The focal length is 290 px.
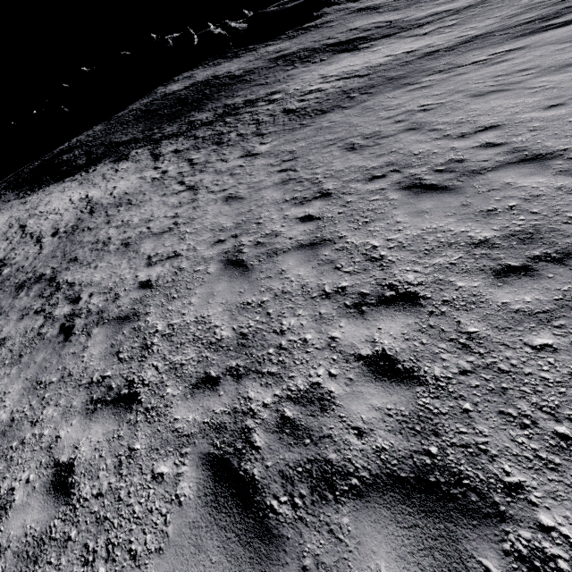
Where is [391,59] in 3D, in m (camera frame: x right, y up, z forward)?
(6.97, 15.03, 18.97)

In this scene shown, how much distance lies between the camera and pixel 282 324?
4.17 meters

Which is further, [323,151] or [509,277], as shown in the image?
[323,151]

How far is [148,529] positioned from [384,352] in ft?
9.67

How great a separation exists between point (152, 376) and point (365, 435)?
10.5 ft

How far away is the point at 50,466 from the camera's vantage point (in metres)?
3.71

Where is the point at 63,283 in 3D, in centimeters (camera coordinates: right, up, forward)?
(-683, 7, 880)

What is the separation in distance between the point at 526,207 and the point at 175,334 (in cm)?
584

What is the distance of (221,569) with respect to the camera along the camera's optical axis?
91.3 inches

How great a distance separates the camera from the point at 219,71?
38.9 metres

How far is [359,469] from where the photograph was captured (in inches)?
98.4

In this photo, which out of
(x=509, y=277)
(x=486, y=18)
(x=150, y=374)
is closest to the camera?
(x=509, y=277)

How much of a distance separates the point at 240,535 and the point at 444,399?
2.17m

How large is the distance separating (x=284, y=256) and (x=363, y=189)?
8.74 feet

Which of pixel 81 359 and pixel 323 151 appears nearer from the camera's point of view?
pixel 81 359

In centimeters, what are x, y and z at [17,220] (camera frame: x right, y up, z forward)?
(-1828, 447, 1947)

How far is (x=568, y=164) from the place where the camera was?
4.66 metres

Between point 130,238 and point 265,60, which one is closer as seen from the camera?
point 130,238

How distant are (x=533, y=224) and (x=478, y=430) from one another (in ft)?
10.2

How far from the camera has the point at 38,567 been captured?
2.83 m

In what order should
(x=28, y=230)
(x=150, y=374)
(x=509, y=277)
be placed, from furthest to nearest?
(x=28, y=230)
(x=150, y=374)
(x=509, y=277)

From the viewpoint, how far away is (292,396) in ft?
10.7

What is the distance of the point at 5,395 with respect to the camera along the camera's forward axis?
5305mm
